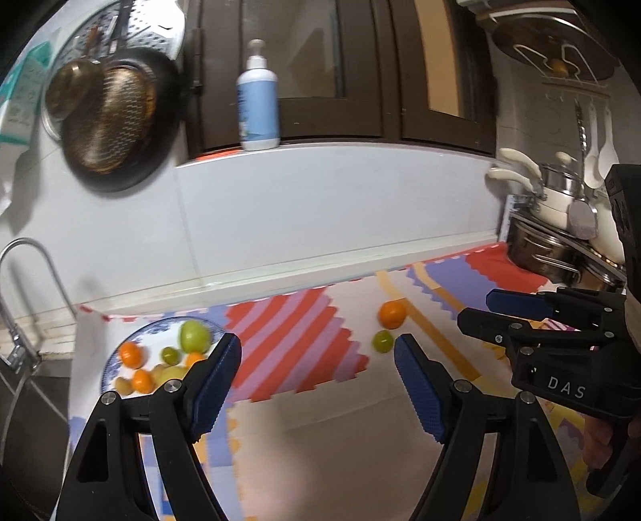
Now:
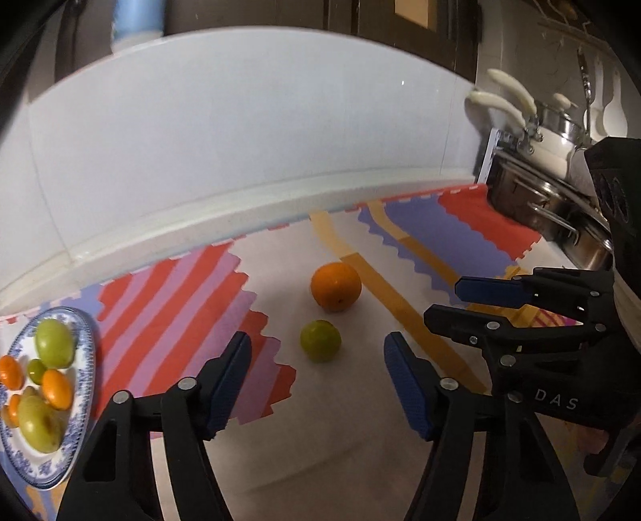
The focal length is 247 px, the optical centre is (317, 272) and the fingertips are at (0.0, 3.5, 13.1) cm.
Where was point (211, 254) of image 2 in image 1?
[312, 294]
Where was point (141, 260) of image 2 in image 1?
[261, 293]
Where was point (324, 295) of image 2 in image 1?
[385, 318]
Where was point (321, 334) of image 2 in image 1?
[383, 339]
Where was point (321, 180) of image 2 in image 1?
[382, 249]
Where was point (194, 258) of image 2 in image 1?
[301, 295]
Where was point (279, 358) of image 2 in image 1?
[360, 351]
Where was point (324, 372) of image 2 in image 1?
[385, 358]
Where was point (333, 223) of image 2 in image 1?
[390, 278]
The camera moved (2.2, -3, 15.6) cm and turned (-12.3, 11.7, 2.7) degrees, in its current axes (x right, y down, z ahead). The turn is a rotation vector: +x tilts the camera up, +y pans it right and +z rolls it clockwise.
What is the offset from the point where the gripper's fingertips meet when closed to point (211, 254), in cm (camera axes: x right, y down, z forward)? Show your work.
In image 1: (312, 294)
Lens distortion: too large to triangulate
Depth ≈ 25.1 cm
Right of the camera ≈ -11.6 cm
Down from the camera ≈ -1.9 cm
From the fingertips = (right, down, depth) - fingertips = (-11.6, -1.9, 25.1) - (0.0, 3.5, 13.1) = (-11.6, -5.4, 12.0) cm
Between the fingers? no
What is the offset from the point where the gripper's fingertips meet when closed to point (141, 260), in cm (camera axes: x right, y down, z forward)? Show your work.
In image 1: (261, 293)
Lens distortion: too large to triangulate
Depth ≈ 22.5 cm
Right of the camera ≈ -19.7 cm
Down from the camera ≈ -1.4 cm
From the fingertips = (right, down, depth) - fingertips = (-19.7, -1.4, 22.5) - (0.0, 3.5, 13.1) = (-19.7, -4.9, 9.4) cm
Between the fingers? no
